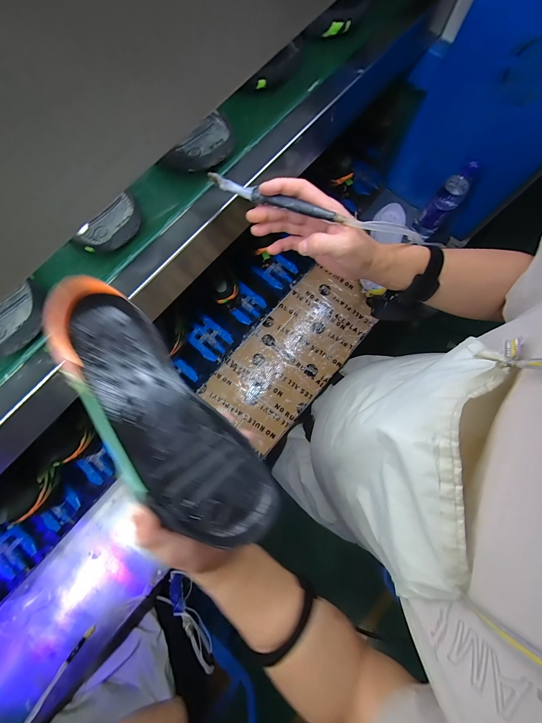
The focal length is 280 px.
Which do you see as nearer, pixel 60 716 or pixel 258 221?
pixel 258 221

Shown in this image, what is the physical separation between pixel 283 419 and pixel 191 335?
0.356m

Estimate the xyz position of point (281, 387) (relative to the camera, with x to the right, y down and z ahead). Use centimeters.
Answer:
(2.9, 7.0, 73.9)

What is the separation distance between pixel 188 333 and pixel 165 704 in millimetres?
770

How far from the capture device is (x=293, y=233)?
37.4 centimetres

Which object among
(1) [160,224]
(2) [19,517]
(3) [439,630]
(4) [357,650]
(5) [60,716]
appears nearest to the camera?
(3) [439,630]

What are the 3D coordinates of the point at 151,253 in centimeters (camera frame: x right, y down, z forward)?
(-18.5, -16.7, 43.1)

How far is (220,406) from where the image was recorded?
0.724m

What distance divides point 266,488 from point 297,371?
482 millimetres

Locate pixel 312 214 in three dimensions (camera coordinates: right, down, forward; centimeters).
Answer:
(4.7, -16.7, 31.8)

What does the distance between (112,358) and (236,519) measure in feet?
0.648

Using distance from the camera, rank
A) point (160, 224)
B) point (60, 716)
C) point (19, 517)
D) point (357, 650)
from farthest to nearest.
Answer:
point (60, 716) → point (19, 517) → point (160, 224) → point (357, 650)

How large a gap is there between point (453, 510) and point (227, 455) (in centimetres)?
19.7

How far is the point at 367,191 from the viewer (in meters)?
0.945

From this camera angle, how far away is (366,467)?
0.303 m

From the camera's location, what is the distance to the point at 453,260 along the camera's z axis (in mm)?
368

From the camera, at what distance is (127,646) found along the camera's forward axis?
72.7 centimetres

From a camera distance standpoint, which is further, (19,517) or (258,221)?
(19,517)

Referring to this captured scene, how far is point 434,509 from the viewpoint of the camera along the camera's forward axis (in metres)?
0.212

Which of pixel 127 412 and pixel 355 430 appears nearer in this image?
pixel 127 412

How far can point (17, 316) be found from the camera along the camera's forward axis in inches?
13.43

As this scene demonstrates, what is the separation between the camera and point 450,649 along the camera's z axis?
193mm

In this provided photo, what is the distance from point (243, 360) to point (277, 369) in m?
0.094
